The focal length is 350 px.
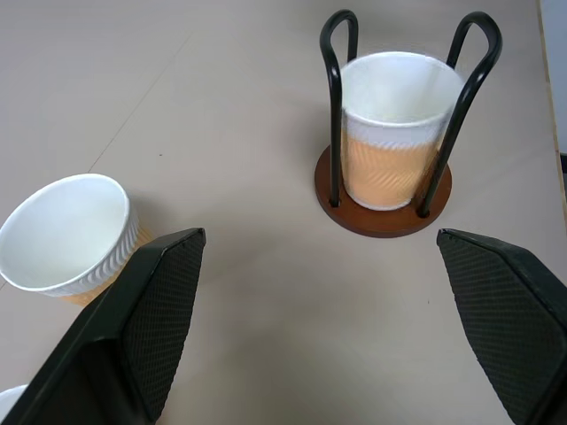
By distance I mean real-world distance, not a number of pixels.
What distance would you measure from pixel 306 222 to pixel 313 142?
3.26 inches

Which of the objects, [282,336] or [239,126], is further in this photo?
[239,126]

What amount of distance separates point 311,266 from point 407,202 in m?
0.085

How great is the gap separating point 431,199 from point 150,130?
0.892 ft

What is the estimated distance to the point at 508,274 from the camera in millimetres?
72

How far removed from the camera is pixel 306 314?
0.770 ft

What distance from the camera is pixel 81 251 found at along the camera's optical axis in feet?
0.739

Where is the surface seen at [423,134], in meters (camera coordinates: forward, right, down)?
(0.193, 0.078, -0.044)

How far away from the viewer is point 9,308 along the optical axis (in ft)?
0.884

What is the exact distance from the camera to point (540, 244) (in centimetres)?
24.0

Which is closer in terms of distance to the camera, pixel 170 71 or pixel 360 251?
pixel 360 251

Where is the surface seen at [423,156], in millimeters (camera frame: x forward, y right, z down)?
(211, 85, -35)

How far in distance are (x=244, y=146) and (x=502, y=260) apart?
0.272 metres

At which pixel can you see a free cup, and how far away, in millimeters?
(72, 234), 221 millimeters

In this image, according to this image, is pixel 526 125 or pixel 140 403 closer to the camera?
pixel 140 403

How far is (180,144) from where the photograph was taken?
0.335 meters

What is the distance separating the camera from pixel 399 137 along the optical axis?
0.194m

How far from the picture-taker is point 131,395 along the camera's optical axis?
0.063m
